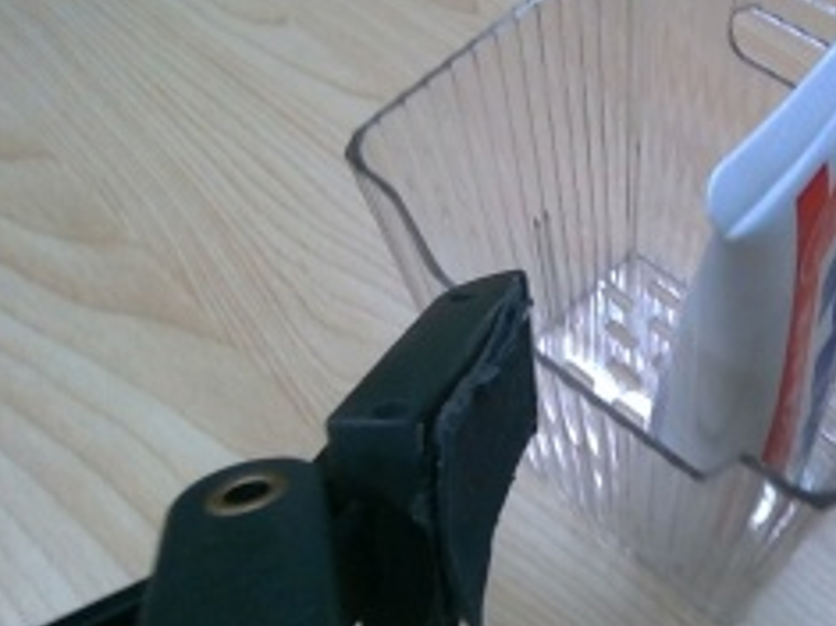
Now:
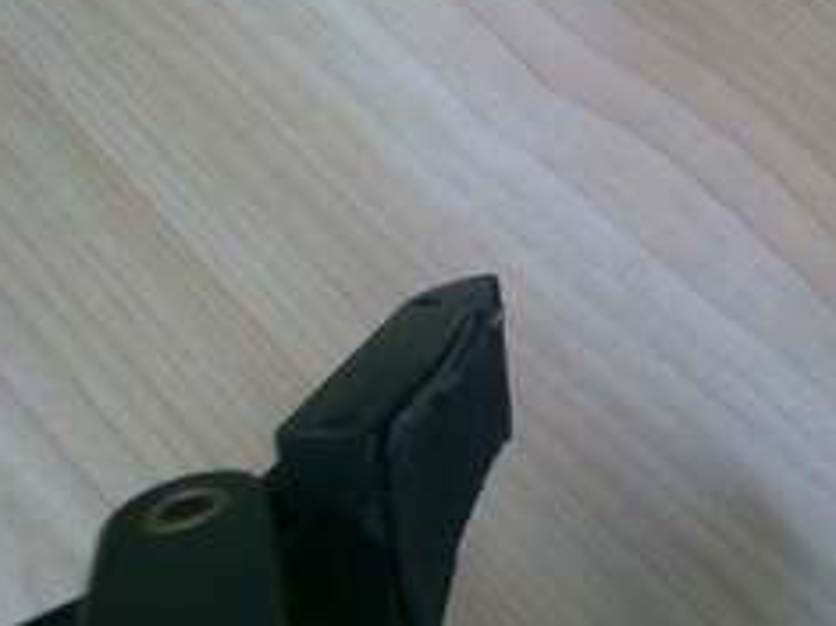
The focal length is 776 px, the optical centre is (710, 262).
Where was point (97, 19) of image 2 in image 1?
out of view
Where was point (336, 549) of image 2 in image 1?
on the gripper
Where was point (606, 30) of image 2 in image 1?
out of view
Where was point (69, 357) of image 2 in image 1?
out of view
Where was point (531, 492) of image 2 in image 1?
out of view
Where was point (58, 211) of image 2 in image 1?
out of view
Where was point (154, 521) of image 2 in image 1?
on the gripper
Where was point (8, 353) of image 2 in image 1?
out of view
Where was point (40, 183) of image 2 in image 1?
out of view
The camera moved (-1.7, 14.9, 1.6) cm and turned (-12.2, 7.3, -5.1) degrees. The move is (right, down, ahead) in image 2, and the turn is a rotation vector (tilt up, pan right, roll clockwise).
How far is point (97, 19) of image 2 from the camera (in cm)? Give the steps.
In image 1: out of view, so can't triangulate
Depth by eye ~ 13.8 cm
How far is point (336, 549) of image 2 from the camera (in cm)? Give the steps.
In image 1: it moves with the camera, so can't triangulate
Depth by eye ~ 6.4 cm
